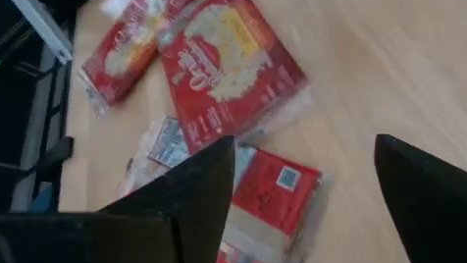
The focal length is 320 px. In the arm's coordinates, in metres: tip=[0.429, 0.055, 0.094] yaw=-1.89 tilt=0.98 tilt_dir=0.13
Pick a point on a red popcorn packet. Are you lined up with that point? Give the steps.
Red popcorn packet: pixel (233, 72)
Spot straight below the gripper: (381, 191)
Gap right in the picture ≈ -0.098 m
Gap up in the picture ≈ 0.101 m
Picture right, in the arm's axes = (cos(yaw), sin(yaw)) = (cos(-1.89), sin(-1.89)) = (-0.314, -0.949)
Picture up, in the arm's axes = (-sin(yaw), cos(yaw)) = (0.949, -0.314)
Move = gap right × picture right + gap up × picture up = -0.098 × (-0.314, -0.949) + 0.101 × (0.949, -0.314) = (0.127, 0.061) m
Target = tip + move = (0.429, 0.055) + (0.127, 0.061) = (0.556, 0.116) m
Length of the move = √(0.127² + 0.061²) = 0.141 m
Lined up (within 0.02 m)? 0.141 ≥ 0.02, so no
